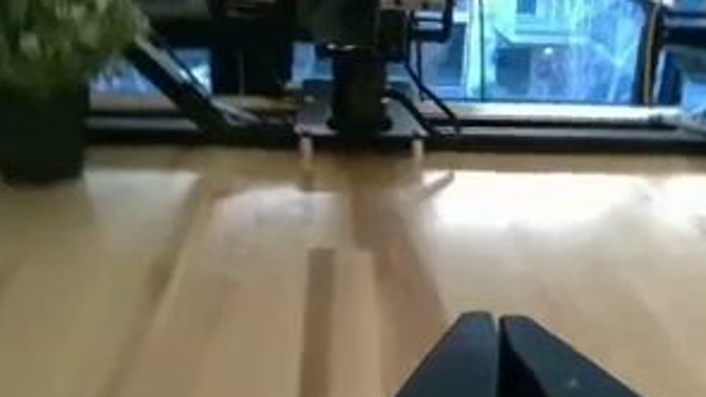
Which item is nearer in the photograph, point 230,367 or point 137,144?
point 230,367

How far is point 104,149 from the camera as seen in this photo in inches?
29.58

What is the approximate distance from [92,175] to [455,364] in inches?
25.42

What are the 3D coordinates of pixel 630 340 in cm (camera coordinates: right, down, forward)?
(17.0, 8.7, 45.5)

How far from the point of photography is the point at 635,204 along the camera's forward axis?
0.659m

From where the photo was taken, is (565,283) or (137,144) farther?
(137,144)

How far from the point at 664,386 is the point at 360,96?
1.404 ft

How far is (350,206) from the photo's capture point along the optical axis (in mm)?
639

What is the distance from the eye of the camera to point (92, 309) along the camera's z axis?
484mm

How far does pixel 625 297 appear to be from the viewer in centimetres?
50.5

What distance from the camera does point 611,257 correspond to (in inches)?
21.98

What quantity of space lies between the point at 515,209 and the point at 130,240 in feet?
0.995

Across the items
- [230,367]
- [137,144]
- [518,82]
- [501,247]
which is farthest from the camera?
[518,82]

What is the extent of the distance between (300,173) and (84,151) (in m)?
0.204

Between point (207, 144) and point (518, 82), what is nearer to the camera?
point (207, 144)

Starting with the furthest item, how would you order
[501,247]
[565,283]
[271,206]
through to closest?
[271,206]
[501,247]
[565,283]

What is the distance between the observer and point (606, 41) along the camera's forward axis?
3748 millimetres

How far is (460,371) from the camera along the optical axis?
0.083 m

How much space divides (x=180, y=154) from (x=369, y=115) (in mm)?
181

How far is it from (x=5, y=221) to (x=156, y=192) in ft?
0.373

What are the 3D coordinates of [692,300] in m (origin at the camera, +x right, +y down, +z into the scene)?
(0.231, 0.069, 0.503)

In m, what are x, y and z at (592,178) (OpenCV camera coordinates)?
(0.227, -0.019, 0.713)

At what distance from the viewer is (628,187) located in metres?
0.695
